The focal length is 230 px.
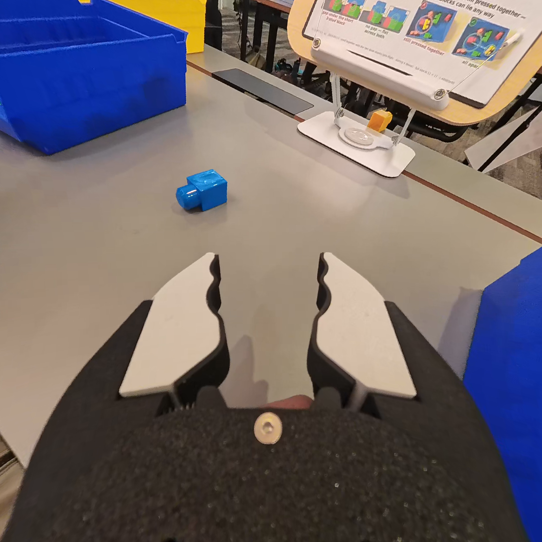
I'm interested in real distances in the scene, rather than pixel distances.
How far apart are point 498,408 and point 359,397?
0.582 feet

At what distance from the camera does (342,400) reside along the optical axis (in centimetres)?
6.8

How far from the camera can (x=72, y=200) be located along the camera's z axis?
0.264 meters

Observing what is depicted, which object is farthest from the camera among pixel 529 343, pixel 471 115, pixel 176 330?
pixel 471 115

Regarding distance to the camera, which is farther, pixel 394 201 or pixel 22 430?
pixel 394 201

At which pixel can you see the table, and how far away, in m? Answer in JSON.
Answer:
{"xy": [322, 223], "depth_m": 0.315}

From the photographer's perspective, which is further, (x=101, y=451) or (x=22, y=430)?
(x=22, y=430)

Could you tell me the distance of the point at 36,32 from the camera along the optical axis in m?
0.363

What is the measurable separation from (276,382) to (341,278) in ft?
0.421

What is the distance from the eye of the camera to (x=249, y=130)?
43.2cm

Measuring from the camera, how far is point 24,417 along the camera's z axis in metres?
0.151

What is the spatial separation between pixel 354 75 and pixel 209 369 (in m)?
0.446

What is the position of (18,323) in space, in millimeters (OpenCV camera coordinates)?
(-202, 42, 183)

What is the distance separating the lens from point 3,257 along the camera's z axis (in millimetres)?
211

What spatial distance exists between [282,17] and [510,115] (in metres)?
2.039

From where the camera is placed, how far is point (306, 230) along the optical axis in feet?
0.988

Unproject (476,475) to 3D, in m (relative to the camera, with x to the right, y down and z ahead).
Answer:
(0.041, 0.041, 0.046)

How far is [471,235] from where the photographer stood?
1.167 ft
